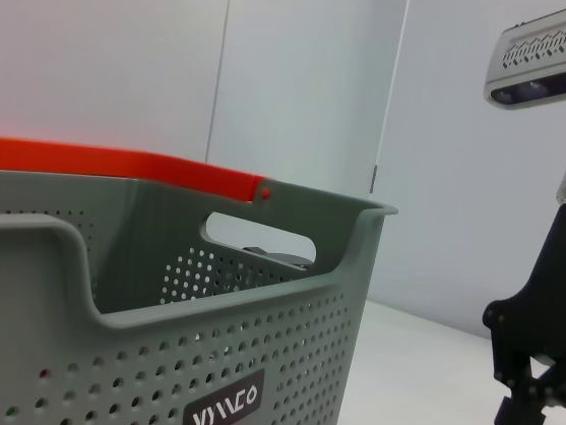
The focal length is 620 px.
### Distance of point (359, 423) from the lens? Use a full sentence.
The range from the camera to point (359, 423) is 534mm.

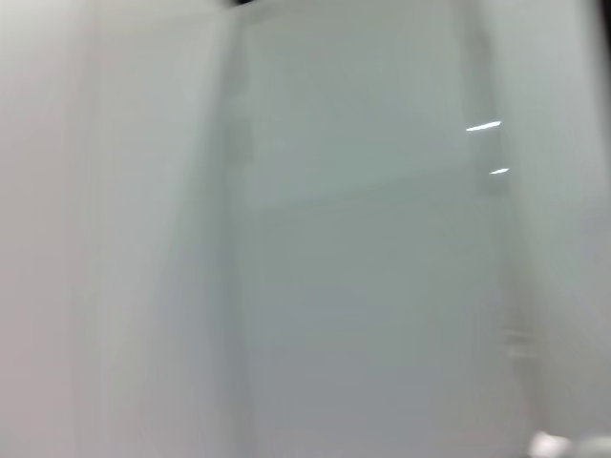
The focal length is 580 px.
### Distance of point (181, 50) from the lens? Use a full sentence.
The range from the camera to point (181, 50) is 552mm.

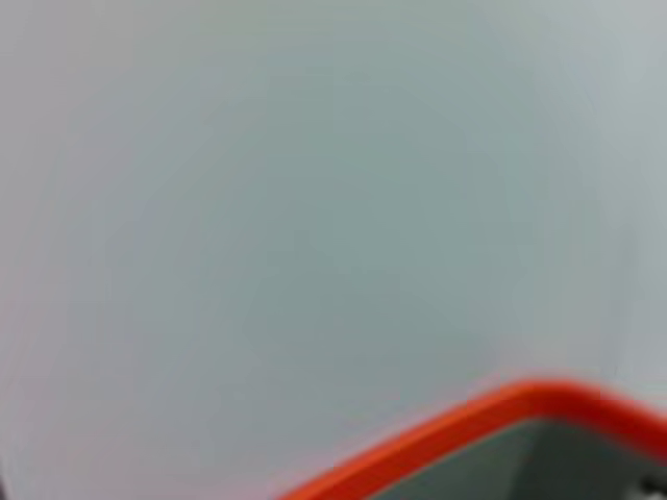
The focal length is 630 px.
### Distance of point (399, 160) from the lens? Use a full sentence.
The range from the camera to point (399, 160) is 298mm.

